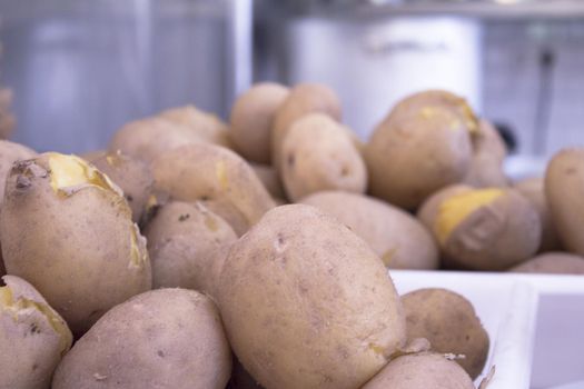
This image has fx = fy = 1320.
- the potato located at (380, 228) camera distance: 76.6 cm.
